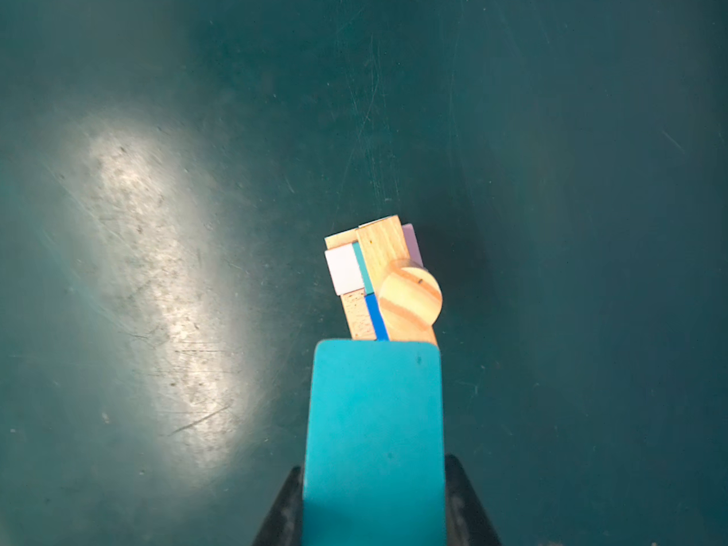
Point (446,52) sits 26.8 cm from the camera.
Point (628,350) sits 29.1 cm from the camera.
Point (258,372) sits 29.5 cm from the camera.
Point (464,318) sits 28.9 cm from the camera.
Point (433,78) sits 27.0 cm from the camera.
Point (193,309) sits 29.0 cm from the camera.
